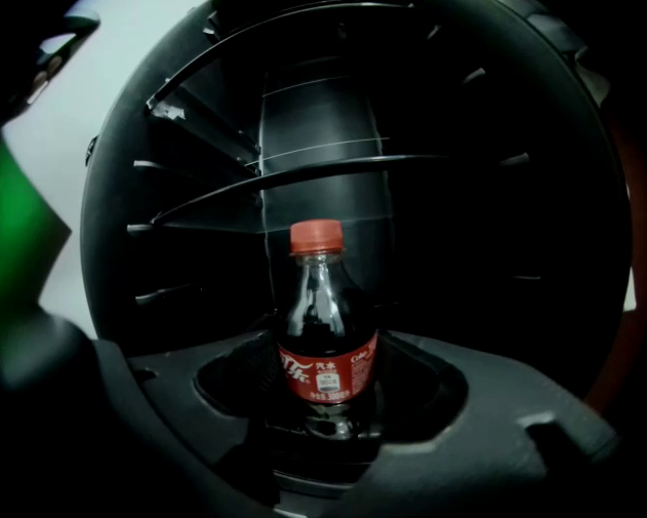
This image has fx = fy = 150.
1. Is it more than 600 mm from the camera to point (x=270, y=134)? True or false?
False
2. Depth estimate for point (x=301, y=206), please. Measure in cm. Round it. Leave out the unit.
32
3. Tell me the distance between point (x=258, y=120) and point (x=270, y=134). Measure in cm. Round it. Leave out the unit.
6
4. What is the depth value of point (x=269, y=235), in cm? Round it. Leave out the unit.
34
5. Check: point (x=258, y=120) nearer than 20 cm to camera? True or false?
False
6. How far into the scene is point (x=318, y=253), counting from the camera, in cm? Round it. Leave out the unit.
8
